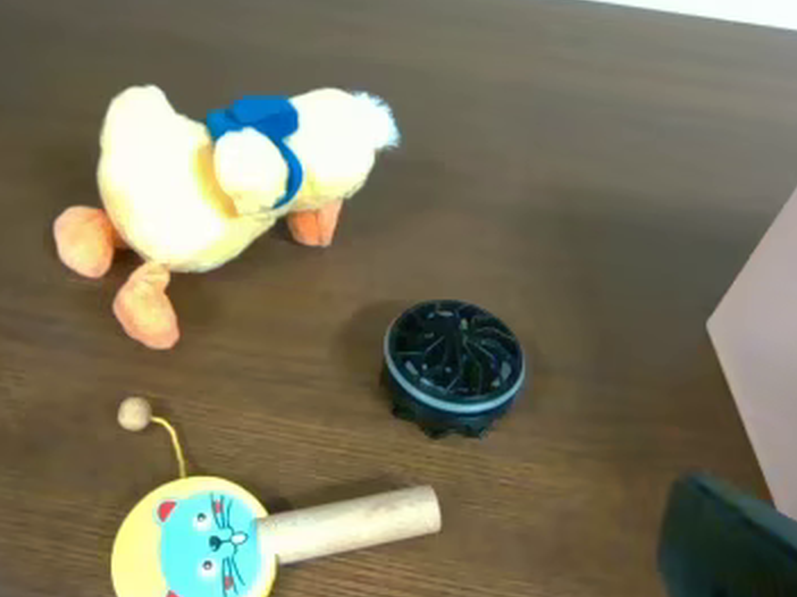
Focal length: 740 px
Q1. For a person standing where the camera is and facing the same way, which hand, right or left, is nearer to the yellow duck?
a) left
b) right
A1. a) left

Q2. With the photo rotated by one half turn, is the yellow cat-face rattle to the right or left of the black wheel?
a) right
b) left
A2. a) right

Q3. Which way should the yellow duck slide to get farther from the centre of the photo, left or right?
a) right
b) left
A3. b) left

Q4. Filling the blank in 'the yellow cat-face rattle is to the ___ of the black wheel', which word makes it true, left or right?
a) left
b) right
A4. a) left

